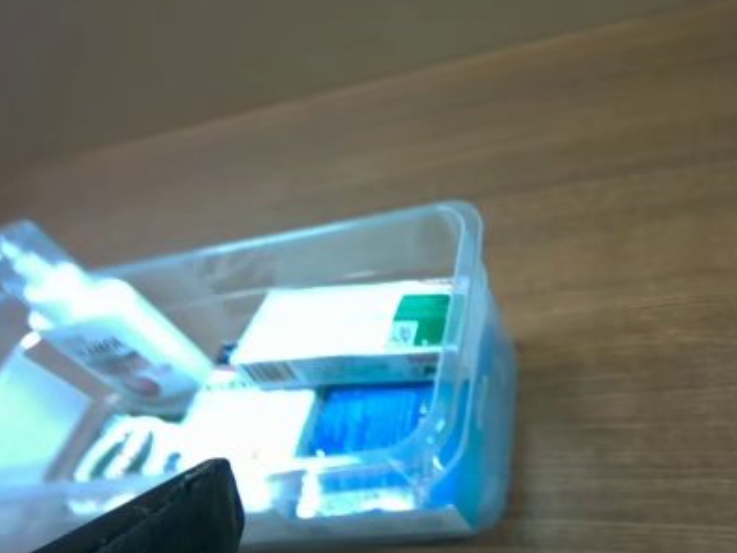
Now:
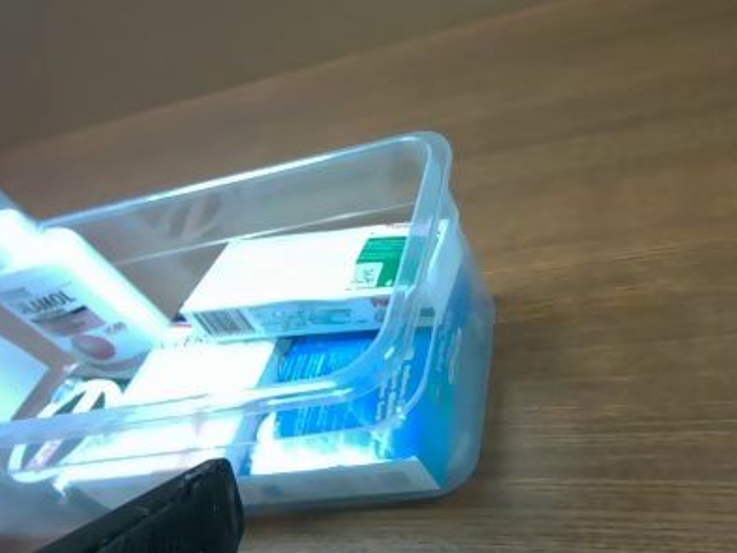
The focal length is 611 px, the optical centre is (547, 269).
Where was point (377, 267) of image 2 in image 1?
[413, 325]
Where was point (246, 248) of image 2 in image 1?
[286, 298]
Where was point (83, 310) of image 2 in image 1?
[134, 354]
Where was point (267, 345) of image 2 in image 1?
[309, 393]
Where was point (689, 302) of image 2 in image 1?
[696, 353]
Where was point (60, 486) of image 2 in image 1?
hidden
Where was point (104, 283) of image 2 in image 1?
[153, 330]
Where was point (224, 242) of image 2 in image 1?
[264, 292]
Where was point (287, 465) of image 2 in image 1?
[336, 512]
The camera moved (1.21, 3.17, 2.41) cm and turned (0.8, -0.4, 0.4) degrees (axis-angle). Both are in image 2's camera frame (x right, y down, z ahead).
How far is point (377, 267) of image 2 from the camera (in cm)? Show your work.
In image 1: (413, 325)
Lens distortion: small
With the camera's turn undone = (413, 325) rotated by (-0.8, 0.4, -0.4) degrees = (418, 334)
Parallax in y = 334 - 267 = 67 px
Pixels from centre = 334 - 269 = 65 px
Depth = (focal length * move down - pixels from centre * move ahead) / parallax = (611 * 3.17 - 65 * 2.41) / 67 = (1936.87 - 156.65) / 67 = 1780.22 / 67 = 26.6 cm
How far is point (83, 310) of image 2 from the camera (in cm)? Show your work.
In image 1: (134, 354)
Lens distortion: small
With the camera's turn undone = (134, 354) rotated by (-0.8, 0.4, -0.4) degrees = (140, 365)
Parallax in x = 140 - 83 = 57 px
Pixels from centre = 140 - 547 = -407 px
Depth = (focal length * move right - pixels from centre * move ahead) / parallax = (611 * 1.21 - (-407) * 2.41) / 57 = (739.31 - (-980.87)) / 57 = 1720.18 / 57 = 30.2 cm
